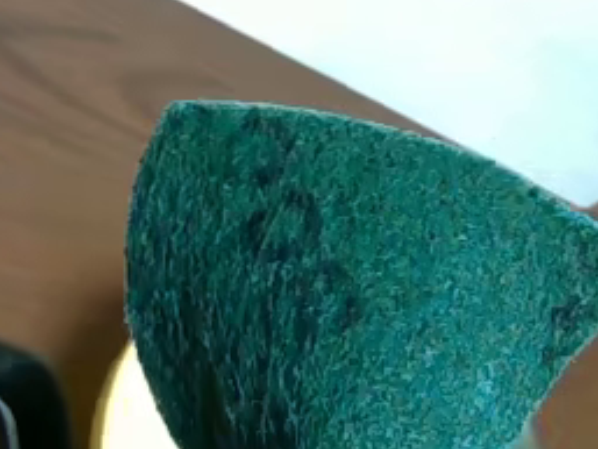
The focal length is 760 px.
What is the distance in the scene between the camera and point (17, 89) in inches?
17.02

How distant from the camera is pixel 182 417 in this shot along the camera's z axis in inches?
3.63

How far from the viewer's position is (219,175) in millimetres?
93

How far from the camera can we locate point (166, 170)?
0.10 meters

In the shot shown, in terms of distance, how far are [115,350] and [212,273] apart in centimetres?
31.5

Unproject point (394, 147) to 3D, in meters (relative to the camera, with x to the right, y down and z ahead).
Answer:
(0.012, -0.009, 0.092)

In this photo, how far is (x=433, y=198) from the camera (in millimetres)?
91

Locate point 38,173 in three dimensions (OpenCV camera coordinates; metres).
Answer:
(-0.136, -0.026, 0.413)

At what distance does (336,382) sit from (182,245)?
2.5 centimetres

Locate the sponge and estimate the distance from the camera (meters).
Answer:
(347, 343), 0.087 meters

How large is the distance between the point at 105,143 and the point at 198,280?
388mm

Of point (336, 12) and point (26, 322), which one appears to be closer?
point (26, 322)

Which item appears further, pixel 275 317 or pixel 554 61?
pixel 554 61

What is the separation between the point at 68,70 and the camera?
0.47 meters

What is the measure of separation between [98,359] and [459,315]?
0.32 metres

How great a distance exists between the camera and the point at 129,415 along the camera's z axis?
332 mm

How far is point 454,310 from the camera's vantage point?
3.47 inches
